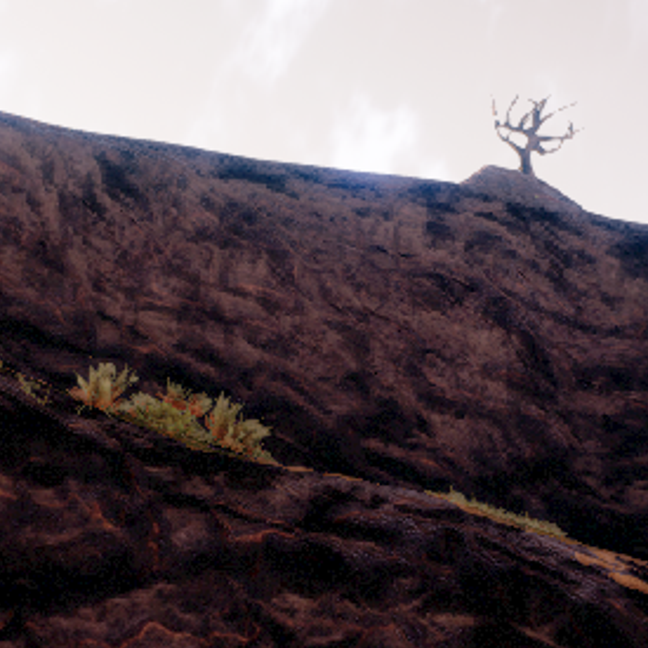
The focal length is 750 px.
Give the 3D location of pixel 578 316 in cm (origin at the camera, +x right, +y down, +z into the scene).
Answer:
(348, -5, 1071)

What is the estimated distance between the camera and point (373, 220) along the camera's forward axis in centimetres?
1072

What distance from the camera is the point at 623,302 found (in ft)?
36.5

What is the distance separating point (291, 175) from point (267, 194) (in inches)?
40.7

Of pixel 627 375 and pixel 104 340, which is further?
pixel 627 375

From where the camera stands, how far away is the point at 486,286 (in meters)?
10.3

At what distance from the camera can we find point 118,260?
27.3 ft

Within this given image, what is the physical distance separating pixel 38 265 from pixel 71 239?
2.03ft

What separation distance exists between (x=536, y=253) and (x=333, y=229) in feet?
10.4

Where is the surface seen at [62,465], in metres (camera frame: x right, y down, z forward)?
(-1.46, 0.79, 4.05)

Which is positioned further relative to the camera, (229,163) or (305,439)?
(229,163)

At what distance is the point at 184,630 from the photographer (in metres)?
3.37

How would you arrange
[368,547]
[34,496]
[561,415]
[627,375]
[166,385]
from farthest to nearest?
[627,375] > [561,415] > [166,385] > [368,547] > [34,496]

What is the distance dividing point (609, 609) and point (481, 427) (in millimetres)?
4008

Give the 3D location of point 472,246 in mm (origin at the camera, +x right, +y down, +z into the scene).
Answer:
(2037, -1035, 10799)

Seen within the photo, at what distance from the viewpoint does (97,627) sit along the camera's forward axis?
3223 mm

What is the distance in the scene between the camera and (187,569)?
3.73 metres

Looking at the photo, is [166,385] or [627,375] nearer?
[166,385]

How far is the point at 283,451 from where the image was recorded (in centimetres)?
686

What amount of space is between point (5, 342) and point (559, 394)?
21.4 feet

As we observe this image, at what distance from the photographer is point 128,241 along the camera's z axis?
856 cm

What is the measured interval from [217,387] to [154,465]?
291cm

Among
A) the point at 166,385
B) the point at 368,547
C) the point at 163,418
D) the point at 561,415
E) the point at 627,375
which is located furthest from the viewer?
the point at 627,375
